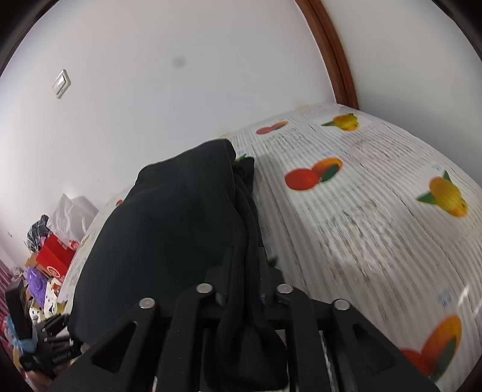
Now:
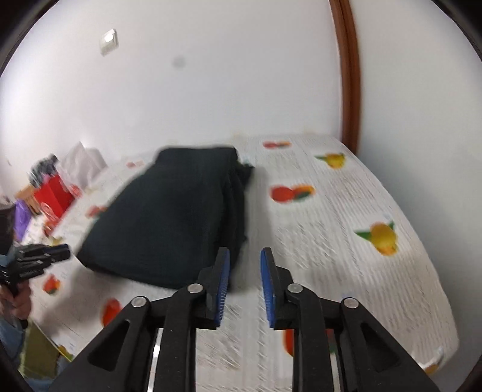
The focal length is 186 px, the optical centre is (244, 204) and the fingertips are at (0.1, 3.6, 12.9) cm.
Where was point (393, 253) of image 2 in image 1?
[466, 211]
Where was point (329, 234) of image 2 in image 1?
[388, 213]
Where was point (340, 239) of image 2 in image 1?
[404, 215]
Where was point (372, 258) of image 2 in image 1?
[450, 228]
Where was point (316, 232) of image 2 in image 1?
[370, 216]
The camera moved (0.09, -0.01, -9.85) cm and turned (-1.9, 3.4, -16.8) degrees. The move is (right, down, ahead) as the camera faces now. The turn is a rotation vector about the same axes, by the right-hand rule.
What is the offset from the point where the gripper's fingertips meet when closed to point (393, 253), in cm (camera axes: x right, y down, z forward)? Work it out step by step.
Match in image 1: (466, 211)
Lens distortion: too large to triangulate
Depth by eye: about 19.7 cm
Right of the camera: about 21.7 cm
Down from the camera: about 7.0 cm
Offset = (right, down, depth) - fingertips = (21.7, 7.0, 19.7) - (0.1, 3.6, 12.9) = (21.6, 3.4, 6.8) cm
Is that point where the fingertips would close? no
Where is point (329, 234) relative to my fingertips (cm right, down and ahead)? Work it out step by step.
Match in image 1: (388, 213)
Lens distortion: too large to triangulate
Depth by eye: about 24.7 cm
Right of the camera: about 12.4 cm
Down from the camera: about 4.3 cm
Offset = (right, down, depth) - fingertips = (12.4, 4.3, 24.7) - (0.1, 3.6, 12.9) = (12.3, 0.7, 11.8) cm
Is that point where the fingertips would close? no
